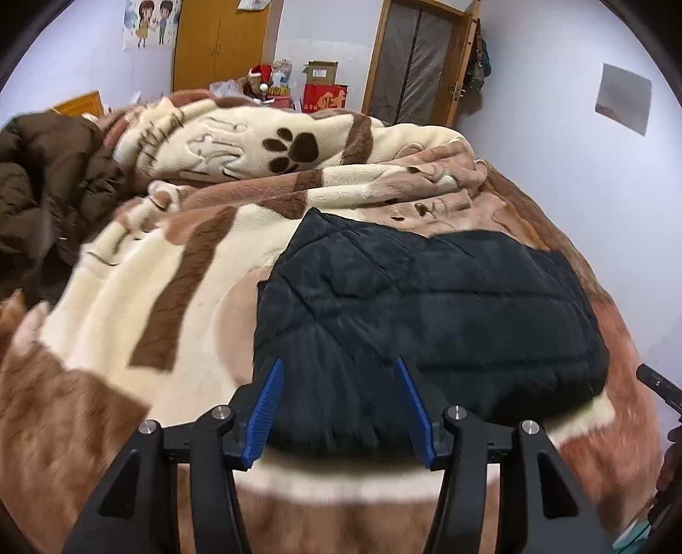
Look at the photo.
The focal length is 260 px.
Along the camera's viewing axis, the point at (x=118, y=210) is 16 in out.
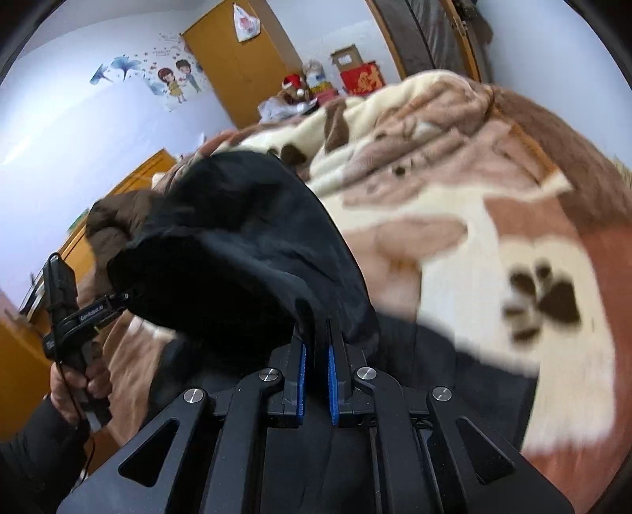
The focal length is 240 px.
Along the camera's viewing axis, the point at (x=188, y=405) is 2 in out.
